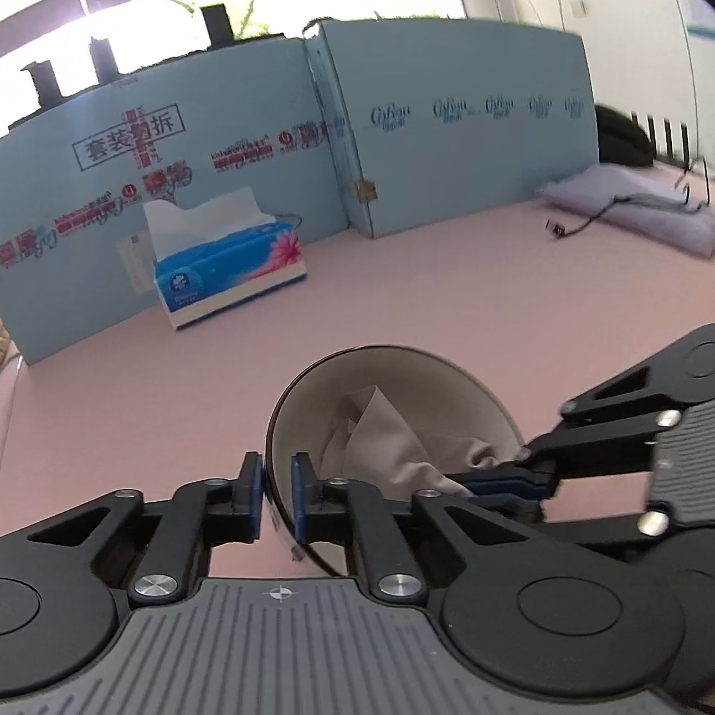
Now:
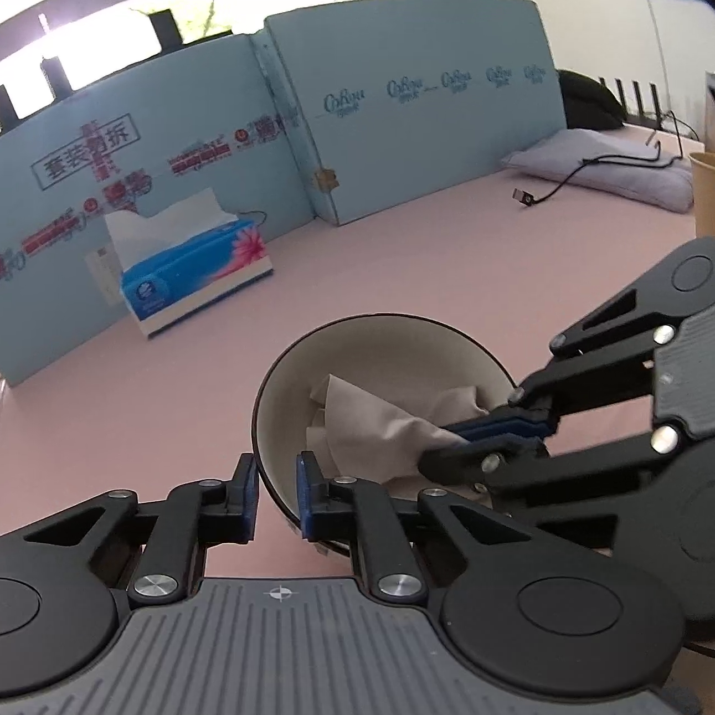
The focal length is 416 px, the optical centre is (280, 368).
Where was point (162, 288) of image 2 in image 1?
[196, 282]
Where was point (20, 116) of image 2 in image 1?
[64, 94]
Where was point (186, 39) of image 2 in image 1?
[237, 36]
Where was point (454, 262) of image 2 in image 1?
[486, 287]
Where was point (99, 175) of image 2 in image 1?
[141, 162]
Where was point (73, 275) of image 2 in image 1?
[104, 259]
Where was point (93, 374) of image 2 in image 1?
[117, 360]
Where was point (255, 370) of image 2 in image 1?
[287, 373]
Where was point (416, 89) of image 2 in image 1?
[460, 111]
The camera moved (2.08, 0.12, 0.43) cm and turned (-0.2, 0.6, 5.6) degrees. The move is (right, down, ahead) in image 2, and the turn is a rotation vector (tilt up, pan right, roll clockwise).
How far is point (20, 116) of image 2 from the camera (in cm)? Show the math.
Match in image 1: (64, 94)
Lens distortion: too large to triangulate
Estimated depth: about 39.4 cm
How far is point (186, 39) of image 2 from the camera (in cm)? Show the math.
Match in image 1: (237, 36)
Lens distortion: too large to triangulate
Estimated depth: about 43.4 cm
